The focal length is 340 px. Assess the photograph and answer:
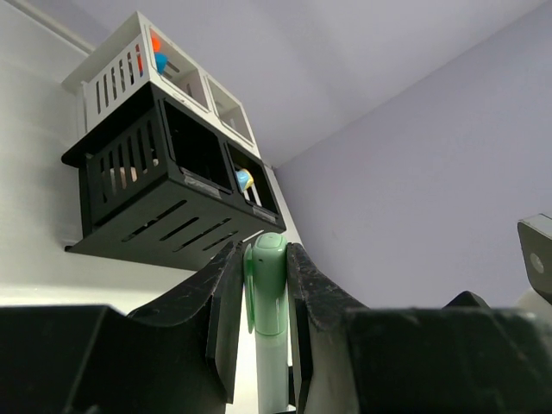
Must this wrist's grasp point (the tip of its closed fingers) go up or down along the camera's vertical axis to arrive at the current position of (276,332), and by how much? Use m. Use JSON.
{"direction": "down", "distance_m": 0.036}

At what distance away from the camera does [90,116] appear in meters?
0.35

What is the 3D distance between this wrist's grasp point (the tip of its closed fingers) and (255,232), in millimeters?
229

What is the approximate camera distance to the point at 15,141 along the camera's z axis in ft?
0.97

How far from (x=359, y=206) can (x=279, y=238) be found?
72.5 centimetres

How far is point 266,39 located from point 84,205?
427 mm

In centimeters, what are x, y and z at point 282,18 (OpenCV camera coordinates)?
(0.7, -32.2, 55.8)

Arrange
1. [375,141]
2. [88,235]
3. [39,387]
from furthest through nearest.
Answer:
[375,141]
[88,235]
[39,387]

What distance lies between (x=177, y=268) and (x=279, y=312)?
0.28 meters

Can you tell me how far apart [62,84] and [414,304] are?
2.416 ft

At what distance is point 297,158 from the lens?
0.95 metres

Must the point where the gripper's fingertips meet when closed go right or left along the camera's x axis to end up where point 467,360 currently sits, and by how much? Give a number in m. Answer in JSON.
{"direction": "right", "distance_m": 0.023}

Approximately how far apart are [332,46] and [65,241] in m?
0.57

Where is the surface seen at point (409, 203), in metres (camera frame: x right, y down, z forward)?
(0.304, -0.018, 0.783)

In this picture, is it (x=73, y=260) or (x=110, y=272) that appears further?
(x=110, y=272)

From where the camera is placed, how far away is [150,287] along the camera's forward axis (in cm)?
35.0

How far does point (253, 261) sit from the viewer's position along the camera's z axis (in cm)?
13.7

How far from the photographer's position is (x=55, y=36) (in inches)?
16.23

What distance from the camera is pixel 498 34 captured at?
76.0 cm

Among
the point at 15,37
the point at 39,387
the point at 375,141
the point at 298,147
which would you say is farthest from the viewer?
the point at 298,147

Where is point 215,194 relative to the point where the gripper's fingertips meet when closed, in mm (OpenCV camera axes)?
(-49, -31, 143)

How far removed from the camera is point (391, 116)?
2.773 feet

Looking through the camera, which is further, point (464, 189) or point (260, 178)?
point (464, 189)

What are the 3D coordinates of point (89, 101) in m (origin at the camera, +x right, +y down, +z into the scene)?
(-0.205, -0.120, 0.363)

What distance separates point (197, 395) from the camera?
7.2 centimetres

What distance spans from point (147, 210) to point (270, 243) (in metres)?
0.17

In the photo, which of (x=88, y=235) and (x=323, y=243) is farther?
(x=323, y=243)
